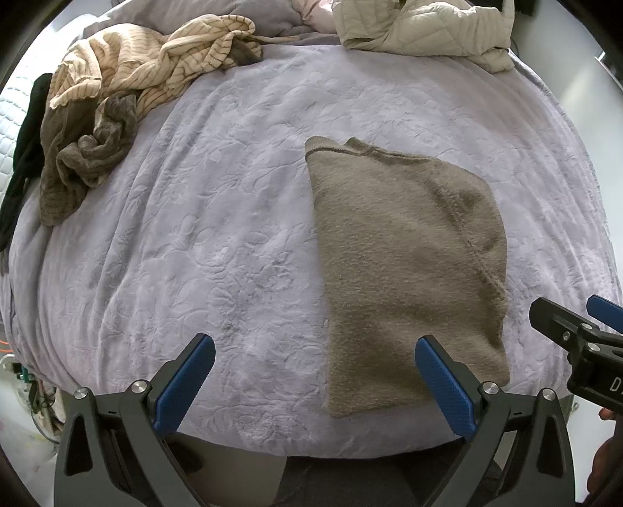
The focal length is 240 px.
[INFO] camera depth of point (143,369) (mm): 242
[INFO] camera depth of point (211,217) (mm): 286
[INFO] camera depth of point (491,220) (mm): 211
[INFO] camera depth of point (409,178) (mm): 250
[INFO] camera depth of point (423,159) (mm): 250
